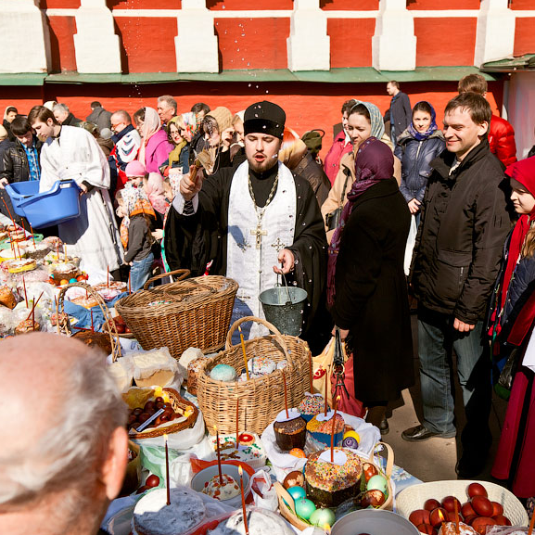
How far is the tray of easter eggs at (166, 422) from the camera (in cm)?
225.5
